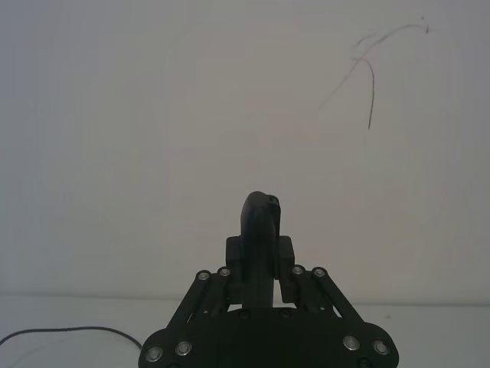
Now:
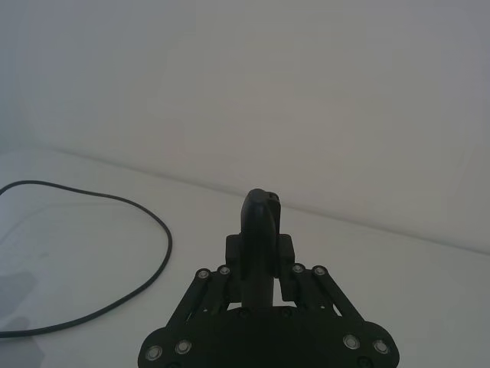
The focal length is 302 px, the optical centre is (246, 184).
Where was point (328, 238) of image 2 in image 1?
hidden
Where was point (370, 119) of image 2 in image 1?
hidden
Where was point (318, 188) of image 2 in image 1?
hidden
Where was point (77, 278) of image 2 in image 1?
out of view
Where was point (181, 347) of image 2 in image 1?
on the gripper
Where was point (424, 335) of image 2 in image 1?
out of view
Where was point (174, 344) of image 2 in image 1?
on the gripper
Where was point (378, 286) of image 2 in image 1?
hidden
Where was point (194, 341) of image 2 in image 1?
on the gripper
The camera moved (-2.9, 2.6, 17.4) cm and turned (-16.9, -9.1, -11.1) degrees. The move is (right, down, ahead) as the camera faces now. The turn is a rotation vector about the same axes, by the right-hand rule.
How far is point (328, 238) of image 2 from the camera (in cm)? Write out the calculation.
Match in image 1: hidden, so can't triangulate
Depth by eye ≈ 38.4 cm
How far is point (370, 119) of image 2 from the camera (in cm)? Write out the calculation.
Match in image 1: hidden, so can't triangulate
Depth by eye ≈ 37.3 cm
